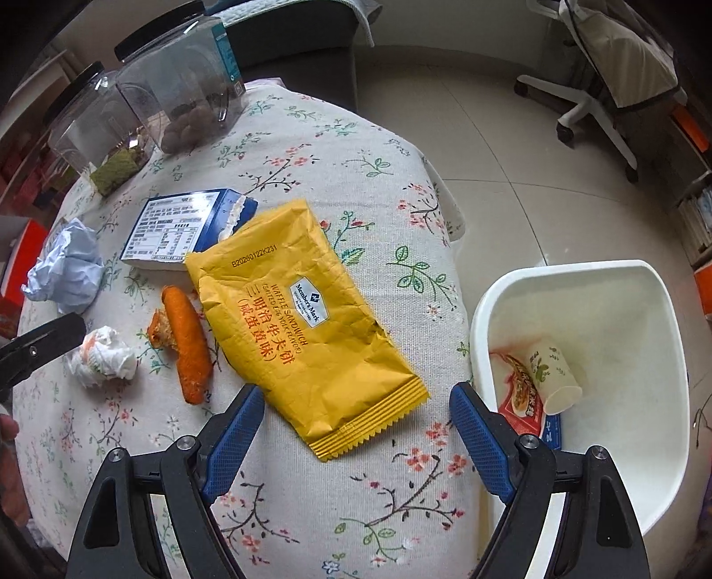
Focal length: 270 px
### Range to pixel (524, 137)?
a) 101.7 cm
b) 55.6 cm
b

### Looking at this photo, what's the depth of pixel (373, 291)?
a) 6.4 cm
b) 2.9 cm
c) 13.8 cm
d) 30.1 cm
c

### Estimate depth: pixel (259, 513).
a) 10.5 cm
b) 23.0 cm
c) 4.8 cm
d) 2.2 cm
a

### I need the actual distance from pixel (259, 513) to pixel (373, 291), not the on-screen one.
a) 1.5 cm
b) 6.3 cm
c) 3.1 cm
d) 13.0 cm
d

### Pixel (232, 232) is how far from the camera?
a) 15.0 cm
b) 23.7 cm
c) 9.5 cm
a

